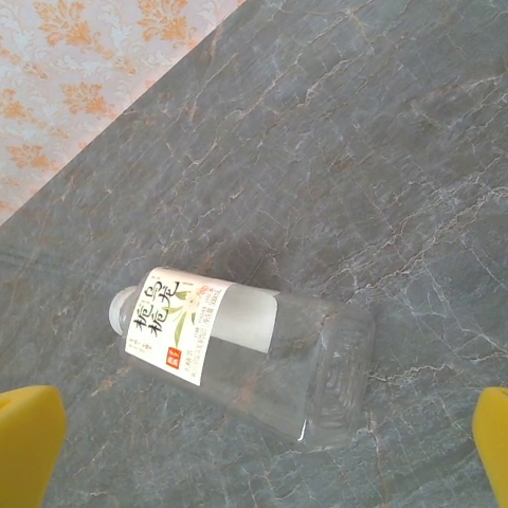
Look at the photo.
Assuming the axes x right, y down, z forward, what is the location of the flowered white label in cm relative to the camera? (-5.4, 3.2, 24.9)
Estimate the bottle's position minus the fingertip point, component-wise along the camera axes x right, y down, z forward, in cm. (0.6, 1.5, 9.9)
